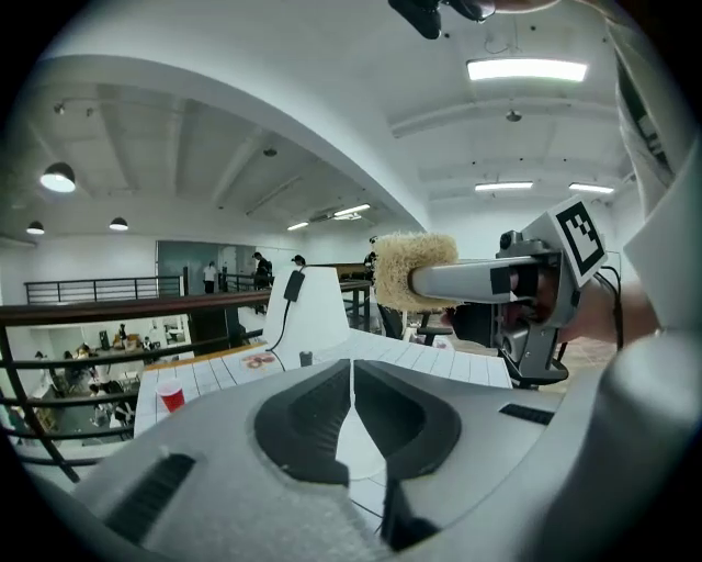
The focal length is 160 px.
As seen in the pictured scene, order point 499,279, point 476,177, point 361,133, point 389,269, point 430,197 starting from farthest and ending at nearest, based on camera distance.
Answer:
point 430,197 > point 476,177 > point 361,133 > point 389,269 > point 499,279

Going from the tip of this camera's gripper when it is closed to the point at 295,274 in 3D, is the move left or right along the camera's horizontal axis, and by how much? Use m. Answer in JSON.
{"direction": "left", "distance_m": 0.115}

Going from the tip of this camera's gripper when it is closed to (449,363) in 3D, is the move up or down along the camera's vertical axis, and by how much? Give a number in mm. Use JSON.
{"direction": "down", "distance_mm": 283}

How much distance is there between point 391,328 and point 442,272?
122.4 centimetres

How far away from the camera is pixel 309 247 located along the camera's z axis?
6.539m

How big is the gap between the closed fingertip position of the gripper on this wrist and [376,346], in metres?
0.712

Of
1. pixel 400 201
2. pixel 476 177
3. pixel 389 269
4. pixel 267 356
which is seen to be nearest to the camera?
pixel 389 269

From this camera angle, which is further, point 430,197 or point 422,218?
point 430,197

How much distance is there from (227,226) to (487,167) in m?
7.800

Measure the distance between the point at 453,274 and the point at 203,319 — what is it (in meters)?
0.979

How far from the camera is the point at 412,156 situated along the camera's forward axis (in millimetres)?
2906

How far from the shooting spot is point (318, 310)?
33.4cm

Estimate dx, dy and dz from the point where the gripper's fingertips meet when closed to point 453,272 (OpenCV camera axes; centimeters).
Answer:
(6.8, -5.8, 0.1)

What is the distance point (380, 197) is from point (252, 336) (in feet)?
7.298

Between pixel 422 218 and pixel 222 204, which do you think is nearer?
pixel 422 218

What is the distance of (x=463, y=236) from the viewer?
4100 millimetres

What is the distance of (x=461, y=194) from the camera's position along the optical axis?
3.771 m

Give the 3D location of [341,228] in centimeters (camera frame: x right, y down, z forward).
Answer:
(-33.1, -180.5, 580.8)

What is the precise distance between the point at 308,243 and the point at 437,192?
492.1 cm

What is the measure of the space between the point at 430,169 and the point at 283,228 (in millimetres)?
5446

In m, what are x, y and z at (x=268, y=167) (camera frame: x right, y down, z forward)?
(-1.926, -2.606, 3.206)

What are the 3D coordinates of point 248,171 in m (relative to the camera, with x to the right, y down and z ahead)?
(-2.476, -2.598, 3.227)

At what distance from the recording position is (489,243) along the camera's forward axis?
12.282 feet

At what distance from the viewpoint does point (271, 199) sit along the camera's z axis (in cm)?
446.8

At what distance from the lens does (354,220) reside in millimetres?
5593

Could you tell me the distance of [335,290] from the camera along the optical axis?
0.380 m

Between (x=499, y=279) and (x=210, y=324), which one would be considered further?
(x=210, y=324)
